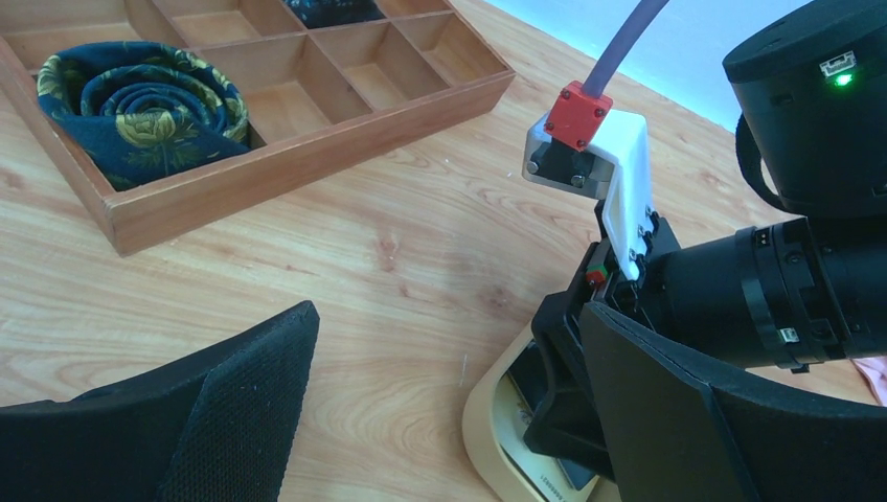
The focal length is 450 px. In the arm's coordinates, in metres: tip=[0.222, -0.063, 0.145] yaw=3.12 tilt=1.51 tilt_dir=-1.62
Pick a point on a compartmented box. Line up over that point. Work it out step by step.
Compartmented box: at (353, 88)
Spot straight below the gripper: (345, 418)
Offset right in the picture ≈ -0.042 m
Offset up in the picture ≈ 0.211 m
Picture right, in the arm's axes = (cos(yaw), sin(yaw)) = (cos(3.12), sin(3.12)) = (-1.000, 0.022)
Picture up, in the arm's axes = (-sin(yaw), cos(yaw)) = (-0.022, -1.000)
Move = offset right * picture right + offset up * picture up = -0.042 * (-1.000, 0.022) + 0.211 * (-0.022, -1.000) = (0.037, -0.212) m
New position = tip + move = (0.222, -0.063) + (0.037, -0.212) = (0.259, -0.275) m
Distance to move = sqrt(0.037^2 + (-0.212)^2) = 0.215 m
Lined up before the move (within 0.02 m)? 0.215 >= 0.02, so no
